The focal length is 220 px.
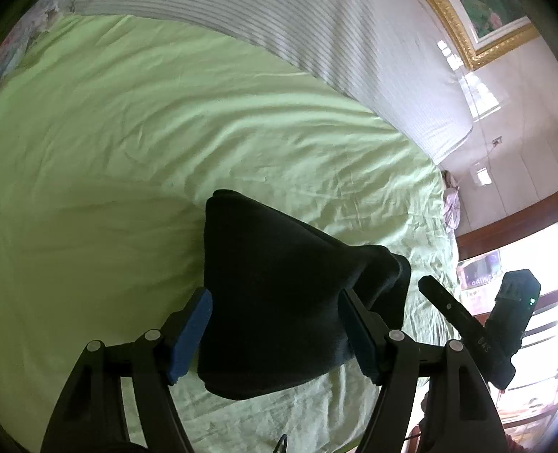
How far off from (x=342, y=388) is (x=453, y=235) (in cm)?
163.2

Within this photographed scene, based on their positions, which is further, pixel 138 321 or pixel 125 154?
pixel 125 154

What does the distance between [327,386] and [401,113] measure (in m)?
0.67

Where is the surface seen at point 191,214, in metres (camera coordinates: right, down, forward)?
(-0.085, -0.012, 0.203)

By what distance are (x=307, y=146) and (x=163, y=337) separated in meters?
0.33

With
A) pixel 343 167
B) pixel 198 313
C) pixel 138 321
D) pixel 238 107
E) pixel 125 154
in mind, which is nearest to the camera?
pixel 198 313

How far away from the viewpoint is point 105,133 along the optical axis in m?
0.16

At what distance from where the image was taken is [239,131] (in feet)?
0.86

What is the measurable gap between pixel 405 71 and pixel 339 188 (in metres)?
0.38

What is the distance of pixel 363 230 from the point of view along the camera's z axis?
0.35 m

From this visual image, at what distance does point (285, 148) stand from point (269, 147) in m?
0.03

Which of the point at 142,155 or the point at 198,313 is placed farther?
the point at 142,155

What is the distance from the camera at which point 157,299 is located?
0.16m

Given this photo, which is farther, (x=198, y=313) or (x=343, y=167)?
(x=343, y=167)

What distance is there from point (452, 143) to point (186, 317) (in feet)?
3.39

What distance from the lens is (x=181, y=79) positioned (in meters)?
0.21

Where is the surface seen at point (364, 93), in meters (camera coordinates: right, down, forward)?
(0.205, -0.319, 0.434)

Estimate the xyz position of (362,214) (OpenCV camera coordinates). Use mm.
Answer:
(145, -20, 365)

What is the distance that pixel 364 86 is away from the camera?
16.37 inches

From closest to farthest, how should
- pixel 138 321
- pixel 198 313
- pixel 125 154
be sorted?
pixel 198 313
pixel 138 321
pixel 125 154

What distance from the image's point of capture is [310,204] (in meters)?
0.31

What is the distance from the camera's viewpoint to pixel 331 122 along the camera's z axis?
0.39 meters

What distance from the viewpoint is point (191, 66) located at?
0.716ft
